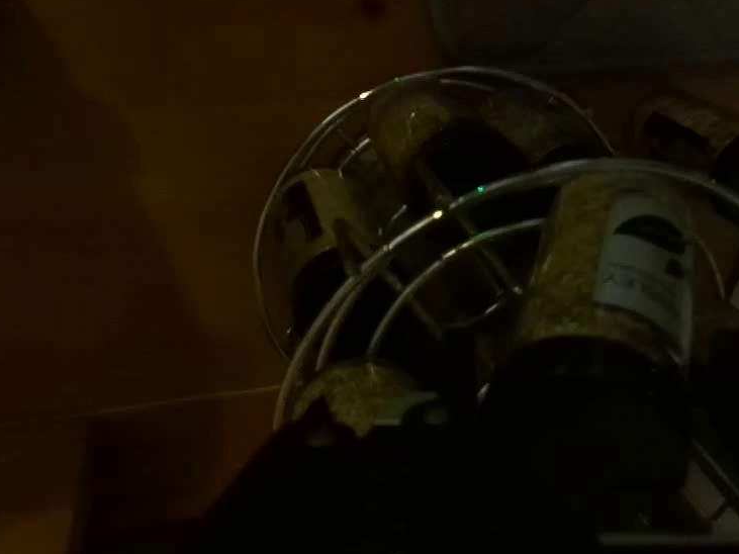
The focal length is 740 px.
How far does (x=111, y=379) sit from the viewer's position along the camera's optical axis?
1.258 feet

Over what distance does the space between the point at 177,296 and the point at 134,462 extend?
0.102 meters

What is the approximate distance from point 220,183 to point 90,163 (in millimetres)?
53

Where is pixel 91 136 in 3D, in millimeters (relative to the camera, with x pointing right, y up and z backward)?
(-115, 59, -329)

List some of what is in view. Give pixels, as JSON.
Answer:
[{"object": "wire rack", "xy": [438, 214]}]

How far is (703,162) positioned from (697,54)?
74 millimetres

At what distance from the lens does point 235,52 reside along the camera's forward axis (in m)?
0.322

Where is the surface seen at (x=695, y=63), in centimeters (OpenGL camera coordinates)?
(16.2, 10.7, -35.5)

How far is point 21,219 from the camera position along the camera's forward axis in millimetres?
340

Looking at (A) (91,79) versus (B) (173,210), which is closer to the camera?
(A) (91,79)

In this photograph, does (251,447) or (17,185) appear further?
(251,447)

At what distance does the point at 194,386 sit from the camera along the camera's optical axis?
0.394m

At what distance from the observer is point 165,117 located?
0.330 metres

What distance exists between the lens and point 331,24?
323 mm

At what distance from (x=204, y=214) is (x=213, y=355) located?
7.7 cm

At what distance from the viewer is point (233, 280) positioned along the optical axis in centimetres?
37.0

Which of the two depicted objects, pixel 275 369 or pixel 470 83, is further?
pixel 275 369

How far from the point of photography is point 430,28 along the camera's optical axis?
0.329 metres
